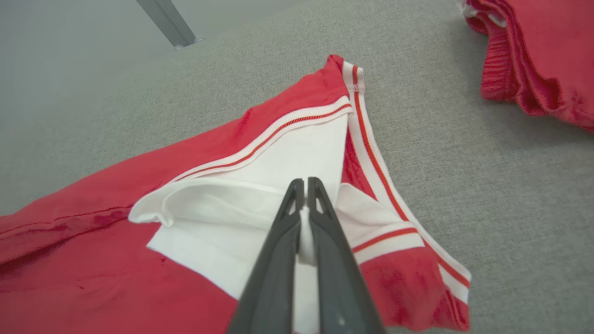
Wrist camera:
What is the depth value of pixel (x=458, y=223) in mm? 131 mm
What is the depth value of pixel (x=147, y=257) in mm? 165 mm
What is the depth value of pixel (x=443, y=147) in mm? 153 mm
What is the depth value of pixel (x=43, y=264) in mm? 193 mm
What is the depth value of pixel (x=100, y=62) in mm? 631 mm
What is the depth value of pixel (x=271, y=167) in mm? 145 mm
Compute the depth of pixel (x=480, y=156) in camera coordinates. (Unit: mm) 145 mm
